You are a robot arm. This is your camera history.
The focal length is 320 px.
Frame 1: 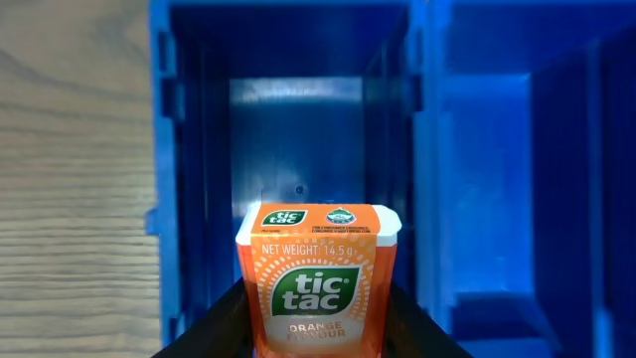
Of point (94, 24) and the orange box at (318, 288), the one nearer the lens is the orange box at (318, 288).
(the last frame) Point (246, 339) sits 3 inches from the camera.
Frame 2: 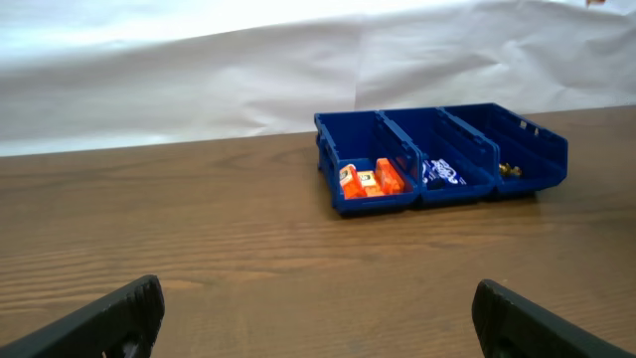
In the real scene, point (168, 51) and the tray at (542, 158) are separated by 22 inches, point to point.
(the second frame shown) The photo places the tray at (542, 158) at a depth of 17 inches.
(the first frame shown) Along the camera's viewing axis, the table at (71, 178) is 8 inches out.
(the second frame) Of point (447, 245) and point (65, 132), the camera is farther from point (65, 132).
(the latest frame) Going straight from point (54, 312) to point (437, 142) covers 20 inches.
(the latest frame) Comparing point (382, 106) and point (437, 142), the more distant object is point (382, 106).
